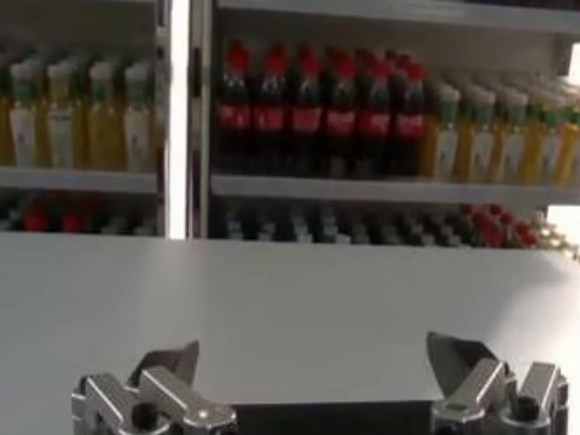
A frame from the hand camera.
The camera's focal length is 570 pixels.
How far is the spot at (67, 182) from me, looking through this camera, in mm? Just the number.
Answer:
1135
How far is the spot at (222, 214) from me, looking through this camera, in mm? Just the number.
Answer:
1392
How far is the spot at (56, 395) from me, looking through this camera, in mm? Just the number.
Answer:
372
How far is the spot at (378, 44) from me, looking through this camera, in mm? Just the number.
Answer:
1443
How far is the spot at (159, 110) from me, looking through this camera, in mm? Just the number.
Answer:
1008
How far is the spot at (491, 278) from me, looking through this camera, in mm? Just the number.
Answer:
594
